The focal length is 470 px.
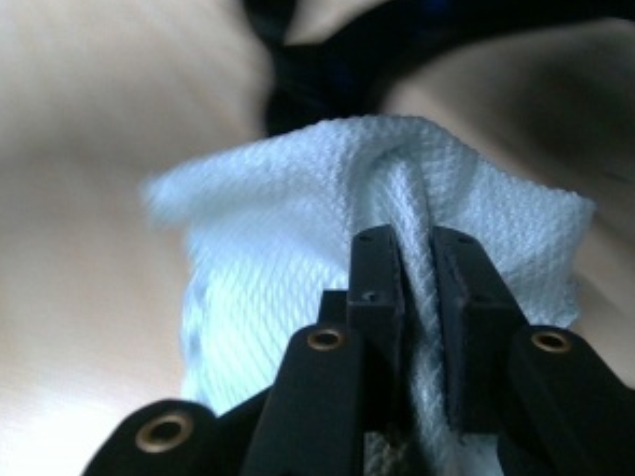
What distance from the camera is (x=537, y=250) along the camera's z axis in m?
0.102

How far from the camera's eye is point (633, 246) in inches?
5.69

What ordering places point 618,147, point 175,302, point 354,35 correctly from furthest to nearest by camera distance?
point 354,35 > point 618,147 > point 175,302

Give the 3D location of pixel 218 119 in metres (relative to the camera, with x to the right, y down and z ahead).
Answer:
(-0.038, -0.046, 0.187)

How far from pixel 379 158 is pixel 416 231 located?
0.062ft

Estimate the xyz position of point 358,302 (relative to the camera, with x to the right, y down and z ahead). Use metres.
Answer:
(0.006, 0.010, 0.072)

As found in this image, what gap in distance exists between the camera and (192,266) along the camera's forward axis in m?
0.134

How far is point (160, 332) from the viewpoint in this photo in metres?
0.134

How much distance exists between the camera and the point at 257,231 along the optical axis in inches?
4.28

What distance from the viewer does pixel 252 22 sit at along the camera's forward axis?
23.1 centimetres

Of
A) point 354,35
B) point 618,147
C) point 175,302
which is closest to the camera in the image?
point 175,302

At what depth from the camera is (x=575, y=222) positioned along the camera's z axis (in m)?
0.105

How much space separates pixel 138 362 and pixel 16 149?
10.3cm

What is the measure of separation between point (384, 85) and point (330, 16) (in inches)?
2.38

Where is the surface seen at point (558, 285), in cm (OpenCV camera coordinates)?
(5.6, 1.1, 10.3)

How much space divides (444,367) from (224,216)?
0.061 meters

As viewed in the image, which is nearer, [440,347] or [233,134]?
[440,347]

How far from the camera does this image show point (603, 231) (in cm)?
14.9

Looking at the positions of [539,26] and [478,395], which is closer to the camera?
[478,395]

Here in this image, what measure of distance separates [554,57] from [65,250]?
21.8 centimetres

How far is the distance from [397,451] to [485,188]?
6.2 centimetres

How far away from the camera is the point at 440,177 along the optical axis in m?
0.104

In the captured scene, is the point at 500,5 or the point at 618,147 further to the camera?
the point at 500,5
